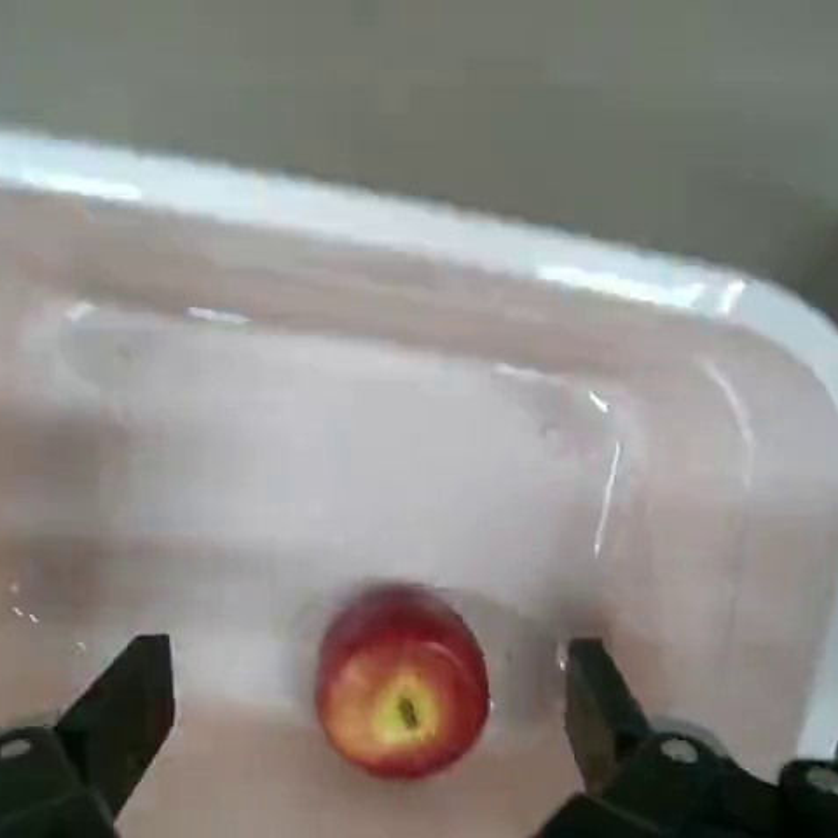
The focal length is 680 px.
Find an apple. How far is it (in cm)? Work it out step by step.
Location: (404, 702)
Opposite edges: (316, 680), (486, 680)
Size in the image = 486 - 316 = 170 px
True size ≈ 6.7 cm
Depth = focal length · true size / size in the image = 680 · 6.7 / 170 = 26.8 cm
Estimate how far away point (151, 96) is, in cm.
29.8
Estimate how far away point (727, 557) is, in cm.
26.9
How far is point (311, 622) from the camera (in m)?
0.324
